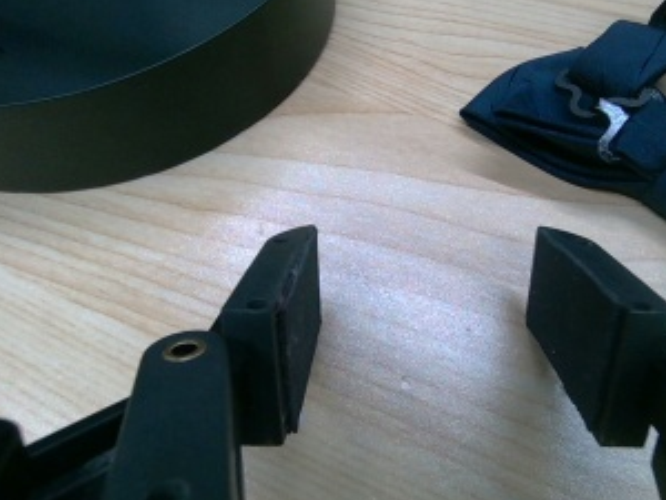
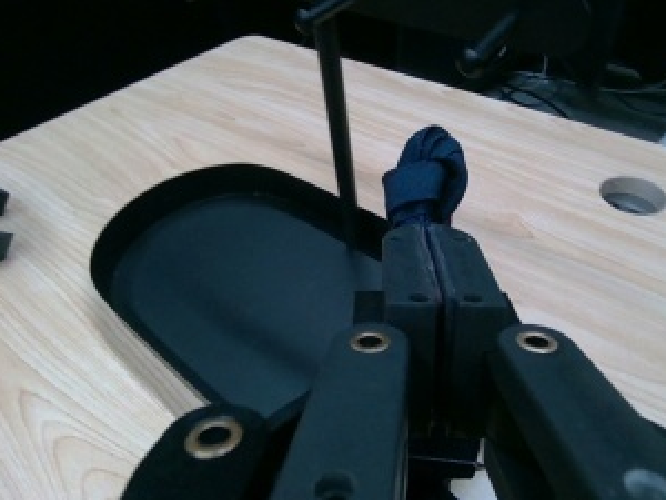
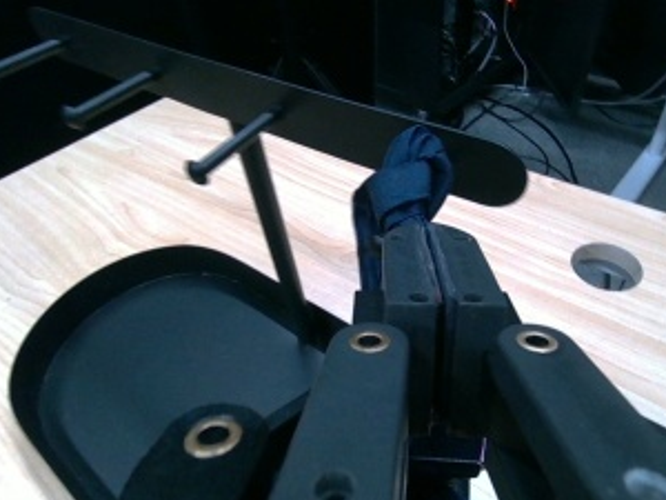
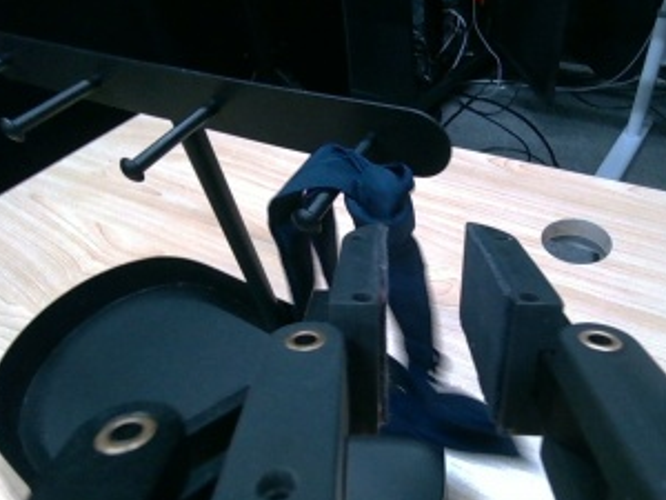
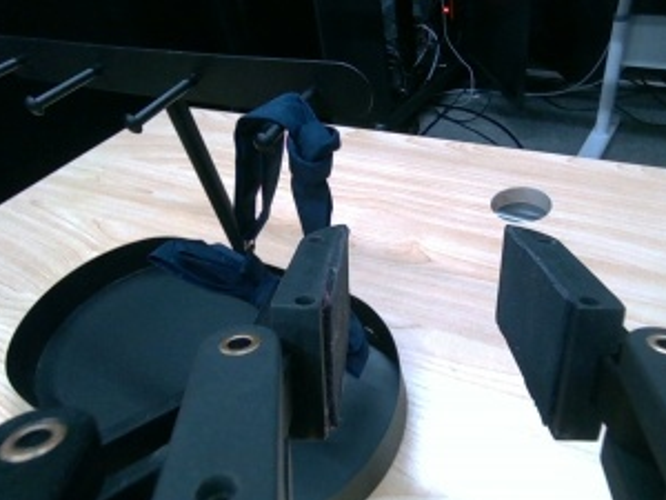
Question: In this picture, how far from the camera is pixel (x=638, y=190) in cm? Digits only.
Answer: 37.2

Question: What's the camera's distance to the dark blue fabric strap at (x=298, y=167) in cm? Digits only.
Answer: 18.9

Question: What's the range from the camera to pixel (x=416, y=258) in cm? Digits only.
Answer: 37.1

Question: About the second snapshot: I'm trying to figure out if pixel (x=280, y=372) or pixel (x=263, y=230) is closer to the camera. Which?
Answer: pixel (x=280, y=372)

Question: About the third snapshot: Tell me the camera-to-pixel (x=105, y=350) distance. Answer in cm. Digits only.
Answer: 34.4

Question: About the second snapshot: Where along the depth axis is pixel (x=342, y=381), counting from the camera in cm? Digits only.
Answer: 6.4

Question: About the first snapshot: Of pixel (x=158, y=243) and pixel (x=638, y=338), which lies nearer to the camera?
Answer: pixel (x=638, y=338)

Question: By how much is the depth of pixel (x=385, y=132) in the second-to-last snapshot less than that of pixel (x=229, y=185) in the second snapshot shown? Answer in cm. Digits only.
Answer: 25.6

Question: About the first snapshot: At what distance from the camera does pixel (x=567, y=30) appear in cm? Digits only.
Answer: 15.1

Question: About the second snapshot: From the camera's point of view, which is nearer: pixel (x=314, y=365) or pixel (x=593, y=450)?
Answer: pixel (x=593, y=450)

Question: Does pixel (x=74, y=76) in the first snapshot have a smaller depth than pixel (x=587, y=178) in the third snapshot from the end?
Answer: yes

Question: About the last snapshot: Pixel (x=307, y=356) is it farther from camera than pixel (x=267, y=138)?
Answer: no

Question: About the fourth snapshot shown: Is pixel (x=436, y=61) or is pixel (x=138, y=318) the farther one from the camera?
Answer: pixel (x=436, y=61)

